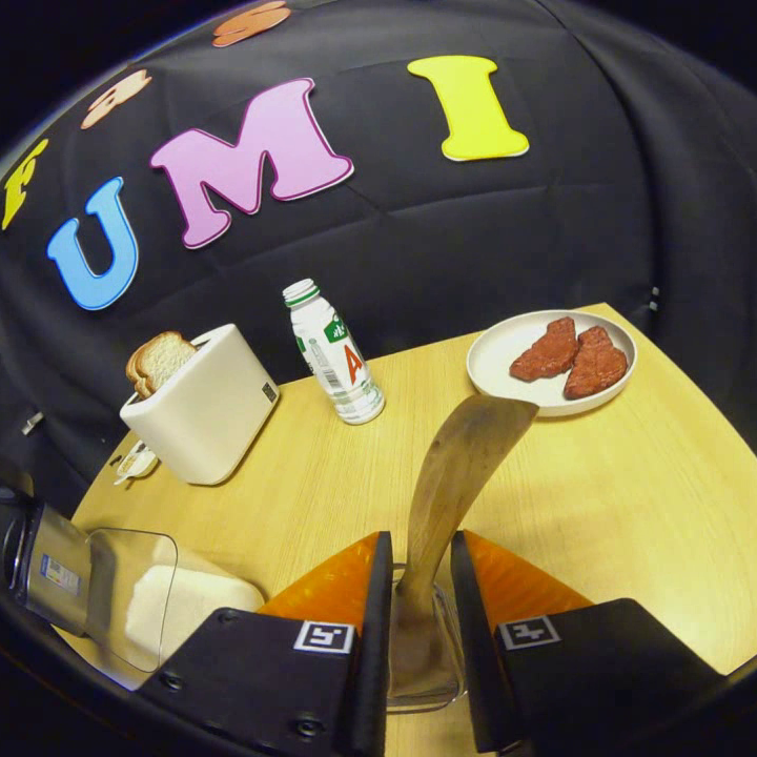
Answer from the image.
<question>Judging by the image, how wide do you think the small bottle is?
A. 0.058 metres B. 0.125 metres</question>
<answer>A.</answer>
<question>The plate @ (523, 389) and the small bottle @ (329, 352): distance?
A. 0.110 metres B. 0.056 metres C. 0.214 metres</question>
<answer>C.</answer>
